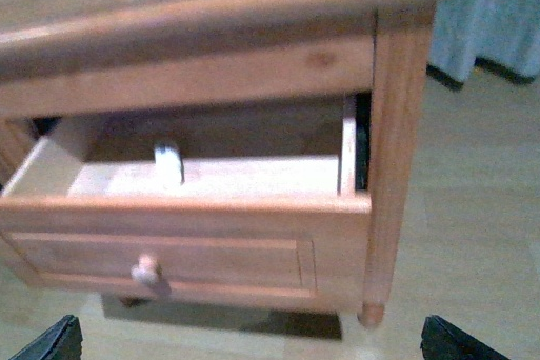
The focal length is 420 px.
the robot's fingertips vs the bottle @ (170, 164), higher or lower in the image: Lower
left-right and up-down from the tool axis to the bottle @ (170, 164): Left by 6.0 centimeters; down by 9.5 centimeters
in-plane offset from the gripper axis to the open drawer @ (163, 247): Left by 5.5 centimeters; down by 12.6 centimeters
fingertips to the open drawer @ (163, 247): 28.0 centimeters
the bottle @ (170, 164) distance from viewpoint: 46.9 centimeters
